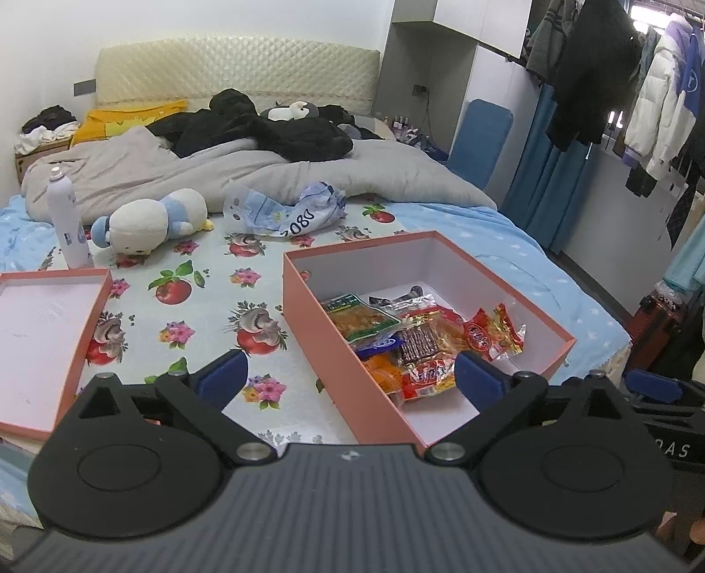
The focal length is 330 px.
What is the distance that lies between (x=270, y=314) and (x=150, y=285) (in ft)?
0.794

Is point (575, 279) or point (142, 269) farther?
point (575, 279)

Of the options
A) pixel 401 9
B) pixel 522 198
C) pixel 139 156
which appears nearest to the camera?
pixel 139 156

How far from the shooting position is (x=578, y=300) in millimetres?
730

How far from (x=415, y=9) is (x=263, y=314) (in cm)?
200.5

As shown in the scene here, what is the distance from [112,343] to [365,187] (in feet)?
2.481

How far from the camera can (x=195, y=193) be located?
2.138 feet

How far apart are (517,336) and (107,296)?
2.329 feet

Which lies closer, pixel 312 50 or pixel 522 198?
pixel 312 50

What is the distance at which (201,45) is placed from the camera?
4.728ft

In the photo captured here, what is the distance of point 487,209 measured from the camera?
42.09 inches

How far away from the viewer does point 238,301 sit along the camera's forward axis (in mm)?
547

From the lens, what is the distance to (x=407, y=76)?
2.014 meters

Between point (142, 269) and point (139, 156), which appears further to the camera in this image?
point (139, 156)

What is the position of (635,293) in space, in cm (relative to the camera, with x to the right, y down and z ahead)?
(196.1, 11.6, 166.6)

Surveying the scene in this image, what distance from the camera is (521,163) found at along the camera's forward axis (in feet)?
7.471

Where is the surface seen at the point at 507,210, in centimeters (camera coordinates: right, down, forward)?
(128.6, -55.0, 251.1)

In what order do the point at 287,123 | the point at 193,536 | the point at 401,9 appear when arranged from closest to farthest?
the point at 193,536 < the point at 287,123 < the point at 401,9

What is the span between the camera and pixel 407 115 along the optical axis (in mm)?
2189

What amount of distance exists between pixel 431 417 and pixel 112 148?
1268 mm

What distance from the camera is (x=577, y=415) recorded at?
6.4 centimetres

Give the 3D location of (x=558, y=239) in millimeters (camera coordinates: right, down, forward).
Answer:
(1570, -285, 2173)

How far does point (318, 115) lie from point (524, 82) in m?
1.526
